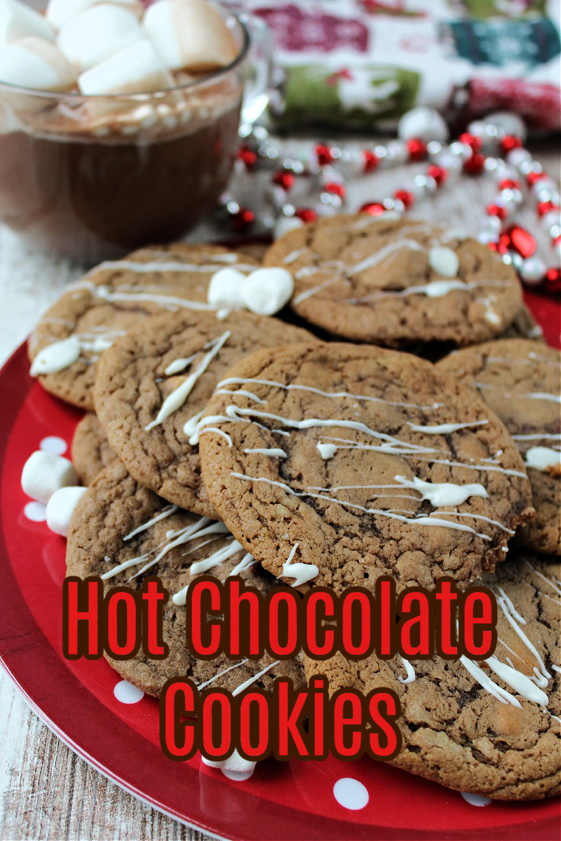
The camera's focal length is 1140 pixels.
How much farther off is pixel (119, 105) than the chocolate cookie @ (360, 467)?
4.2 cm
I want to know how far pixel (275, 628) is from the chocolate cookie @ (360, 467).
4.1 cm
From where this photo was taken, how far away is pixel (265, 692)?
23.3 cm
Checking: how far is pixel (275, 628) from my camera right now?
23.7 cm
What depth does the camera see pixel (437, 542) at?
24.4 cm
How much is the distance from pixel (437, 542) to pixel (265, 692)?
4.9 cm
